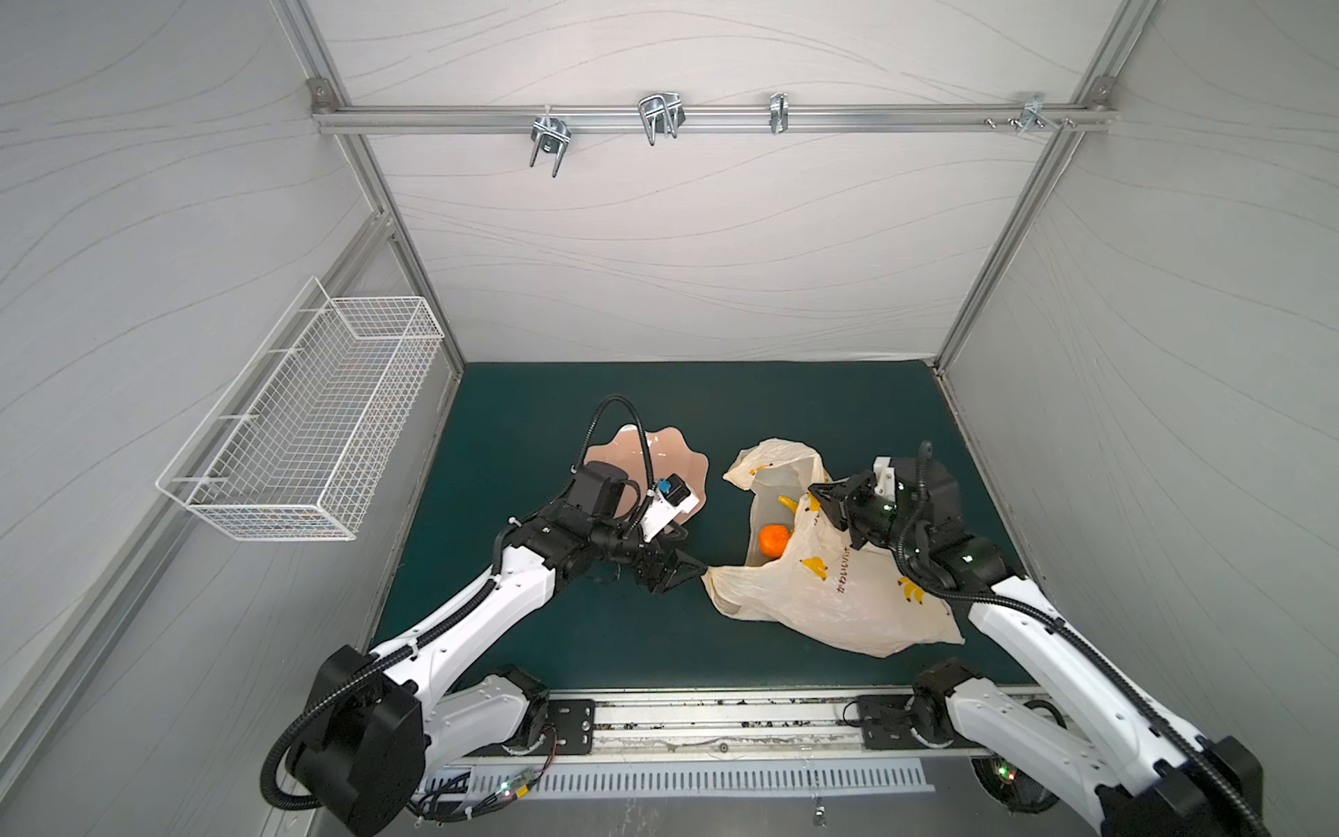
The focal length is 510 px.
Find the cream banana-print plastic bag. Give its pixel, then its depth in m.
(806, 572), 0.733 m
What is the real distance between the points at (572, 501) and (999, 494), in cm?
91.9
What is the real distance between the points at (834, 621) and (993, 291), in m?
0.809
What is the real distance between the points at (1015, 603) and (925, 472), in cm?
16.0
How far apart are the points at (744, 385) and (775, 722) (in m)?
0.703
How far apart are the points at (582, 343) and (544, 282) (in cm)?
19.2
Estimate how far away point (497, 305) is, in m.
1.148
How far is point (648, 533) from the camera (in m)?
0.693
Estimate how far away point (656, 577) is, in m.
0.689
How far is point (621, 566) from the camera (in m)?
0.693
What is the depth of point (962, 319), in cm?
116.6
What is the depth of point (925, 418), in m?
1.148
